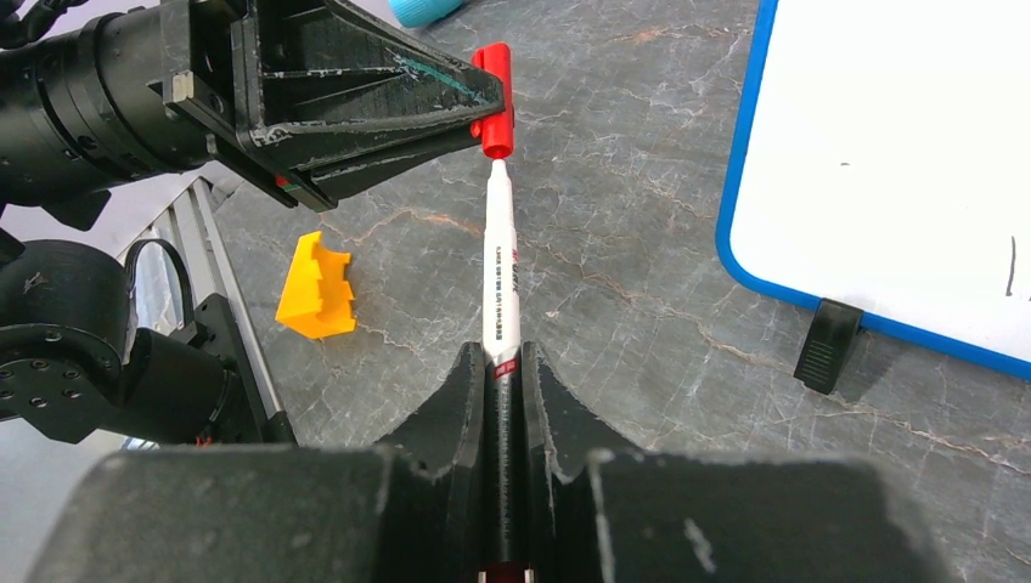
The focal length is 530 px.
Prompt: Is the orange block at (316, 315) narrow enough to go between the gripper's fingers at their full opening of 2 centimetres? Return a boolean.
Response: false

Prompt: Which way does the red cap at (491, 128) need to move relative to the camera to reach the orange block at (316, 315), farther or closer?
Response: farther

Prompt: If the red cap at (491, 128) stays put, which way does the orange block at (316, 315) go to reach it, right or left?
Response: right

Prompt: Vertically in the image, from the red cap at (491, 128) to the orange block at (316, 315): up or down?
Response: down

